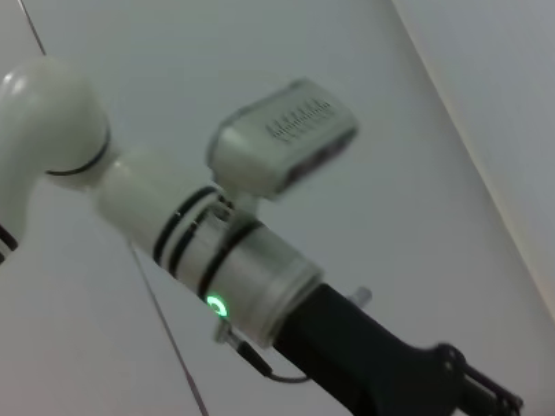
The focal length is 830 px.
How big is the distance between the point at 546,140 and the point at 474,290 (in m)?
0.188

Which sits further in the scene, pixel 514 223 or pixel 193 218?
pixel 514 223

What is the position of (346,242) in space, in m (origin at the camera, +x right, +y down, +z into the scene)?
(0.075, 0.037, 0.908)

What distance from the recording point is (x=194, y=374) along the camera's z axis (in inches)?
33.95

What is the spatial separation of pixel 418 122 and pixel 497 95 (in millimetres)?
108

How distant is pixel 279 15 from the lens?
93.4cm

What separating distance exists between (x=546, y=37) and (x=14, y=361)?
59.3cm

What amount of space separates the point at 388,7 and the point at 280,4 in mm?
125

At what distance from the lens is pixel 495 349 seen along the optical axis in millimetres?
912

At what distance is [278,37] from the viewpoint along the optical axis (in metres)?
0.930

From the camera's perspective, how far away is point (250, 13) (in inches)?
36.55

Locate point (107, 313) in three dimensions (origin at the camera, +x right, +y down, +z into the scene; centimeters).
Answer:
(-17.4, 10.9, 85.4)

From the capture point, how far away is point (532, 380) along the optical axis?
91.1cm

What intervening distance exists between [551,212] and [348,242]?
8.13 inches

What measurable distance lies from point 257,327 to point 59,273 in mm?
426

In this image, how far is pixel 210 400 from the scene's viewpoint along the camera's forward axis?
2.826ft

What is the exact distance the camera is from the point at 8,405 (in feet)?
2.703

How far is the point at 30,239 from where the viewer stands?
84.9 cm

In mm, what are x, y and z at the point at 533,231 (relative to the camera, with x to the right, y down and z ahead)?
(269, 24, 904)

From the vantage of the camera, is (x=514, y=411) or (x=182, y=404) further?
(x=182, y=404)

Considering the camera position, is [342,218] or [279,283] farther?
[342,218]
